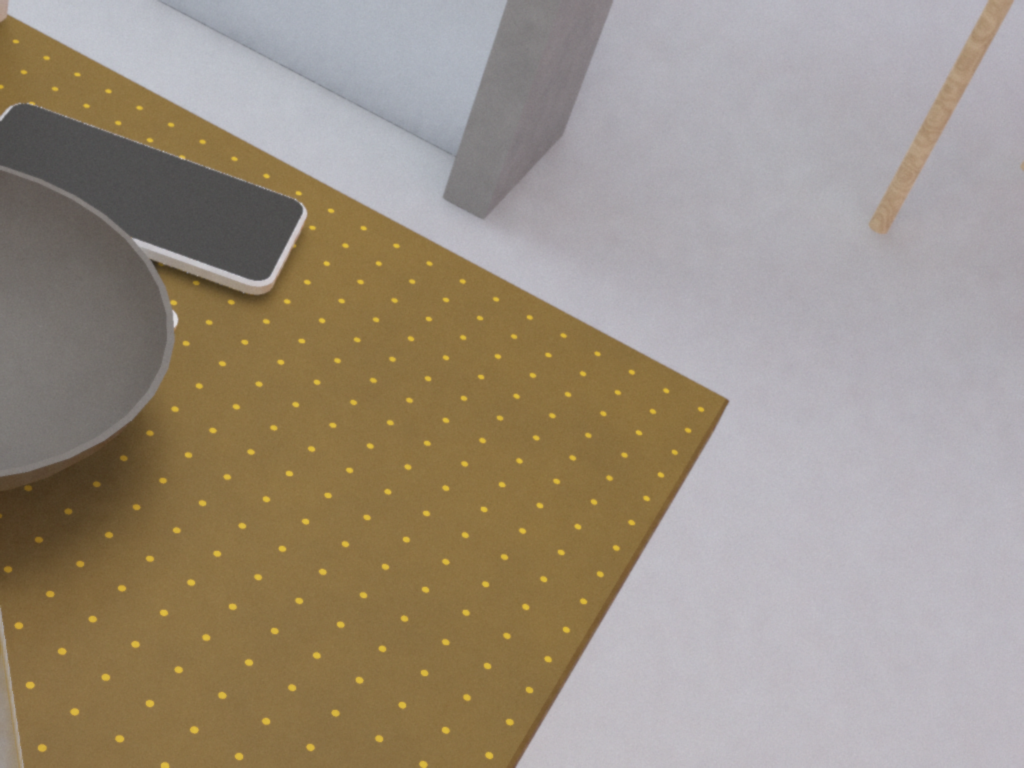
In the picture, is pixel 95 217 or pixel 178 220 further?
pixel 178 220

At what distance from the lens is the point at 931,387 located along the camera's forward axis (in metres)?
2.11

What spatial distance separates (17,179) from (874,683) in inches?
46.64

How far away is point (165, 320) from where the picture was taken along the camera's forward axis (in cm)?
72.0

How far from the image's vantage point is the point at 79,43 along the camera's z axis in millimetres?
2122

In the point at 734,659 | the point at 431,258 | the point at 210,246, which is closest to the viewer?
the point at 210,246

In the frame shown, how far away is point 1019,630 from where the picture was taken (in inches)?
72.48

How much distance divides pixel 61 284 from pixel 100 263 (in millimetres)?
20

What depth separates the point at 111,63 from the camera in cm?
211.1

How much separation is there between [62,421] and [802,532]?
1249mm

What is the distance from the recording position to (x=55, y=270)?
76.1cm

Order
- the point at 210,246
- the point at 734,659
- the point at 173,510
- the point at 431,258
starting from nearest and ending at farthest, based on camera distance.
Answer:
the point at 173,510 < the point at 210,246 < the point at 431,258 < the point at 734,659

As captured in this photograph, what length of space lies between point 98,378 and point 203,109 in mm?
1419

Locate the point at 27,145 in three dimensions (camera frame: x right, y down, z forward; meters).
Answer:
(-0.233, -0.115, 0.840)

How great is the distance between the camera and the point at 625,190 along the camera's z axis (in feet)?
7.33

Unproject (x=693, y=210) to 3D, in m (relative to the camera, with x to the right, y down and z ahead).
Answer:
(0.233, -0.223, 2.245)

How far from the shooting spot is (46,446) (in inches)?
27.60

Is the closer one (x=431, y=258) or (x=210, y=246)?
(x=210, y=246)

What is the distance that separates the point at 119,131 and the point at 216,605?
307 mm

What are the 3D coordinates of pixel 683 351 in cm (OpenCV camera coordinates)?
(19.9, -3.8, 202.4)

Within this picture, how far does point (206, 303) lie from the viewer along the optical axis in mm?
812

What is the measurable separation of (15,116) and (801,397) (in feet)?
4.31
